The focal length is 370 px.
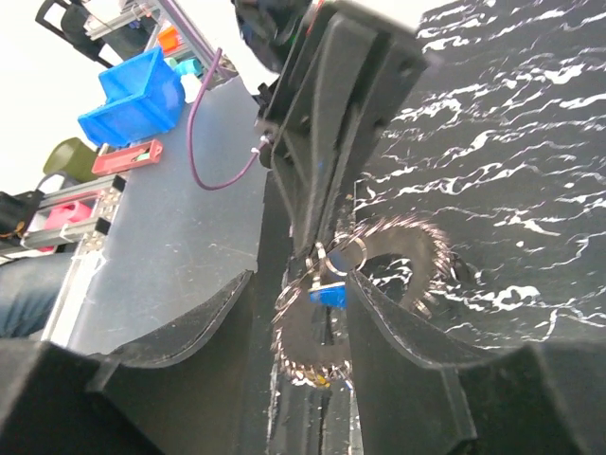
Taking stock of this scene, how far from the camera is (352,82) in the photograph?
190 mm

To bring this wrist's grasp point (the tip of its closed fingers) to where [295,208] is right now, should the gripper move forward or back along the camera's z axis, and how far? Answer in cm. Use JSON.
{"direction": "forward", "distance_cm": 7.6}

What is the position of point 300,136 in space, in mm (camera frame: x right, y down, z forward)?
(-2, -58, 229)

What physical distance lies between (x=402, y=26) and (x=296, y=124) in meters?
0.08

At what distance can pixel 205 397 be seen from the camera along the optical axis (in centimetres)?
7.8

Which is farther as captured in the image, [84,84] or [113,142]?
[84,84]

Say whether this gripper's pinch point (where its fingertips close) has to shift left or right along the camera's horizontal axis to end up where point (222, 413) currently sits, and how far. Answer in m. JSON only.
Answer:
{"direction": "left", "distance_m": 0.019}

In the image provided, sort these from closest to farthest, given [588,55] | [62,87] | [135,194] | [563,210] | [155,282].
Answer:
[563,210], [588,55], [155,282], [135,194], [62,87]

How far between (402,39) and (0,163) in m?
2.62

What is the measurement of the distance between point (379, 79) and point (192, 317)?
6.03 inches

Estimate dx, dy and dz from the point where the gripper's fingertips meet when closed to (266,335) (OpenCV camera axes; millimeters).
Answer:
(-48, 119, 349)

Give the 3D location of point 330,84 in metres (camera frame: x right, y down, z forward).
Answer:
(0.014, -0.074, 0.189)

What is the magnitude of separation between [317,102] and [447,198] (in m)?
0.34

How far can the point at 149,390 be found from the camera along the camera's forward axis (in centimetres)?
5.0

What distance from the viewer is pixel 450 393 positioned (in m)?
0.05

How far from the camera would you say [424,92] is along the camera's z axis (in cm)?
57.5

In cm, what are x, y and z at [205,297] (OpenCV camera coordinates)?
(-15.1, 10.2, 57.5)

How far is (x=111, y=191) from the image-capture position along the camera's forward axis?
2.681ft

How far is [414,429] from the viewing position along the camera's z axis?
0.06 meters

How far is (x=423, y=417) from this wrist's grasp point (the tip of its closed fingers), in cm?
9.4

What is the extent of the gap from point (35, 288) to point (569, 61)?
3.574ft

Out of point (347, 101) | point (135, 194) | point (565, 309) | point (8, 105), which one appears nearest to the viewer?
point (347, 101)

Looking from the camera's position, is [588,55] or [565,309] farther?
[588,55]

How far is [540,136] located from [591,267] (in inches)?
7.07

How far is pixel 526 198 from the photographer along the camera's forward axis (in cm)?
43.4

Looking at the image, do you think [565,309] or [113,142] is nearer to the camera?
[565,309]

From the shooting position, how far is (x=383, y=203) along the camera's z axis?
1.693 ft
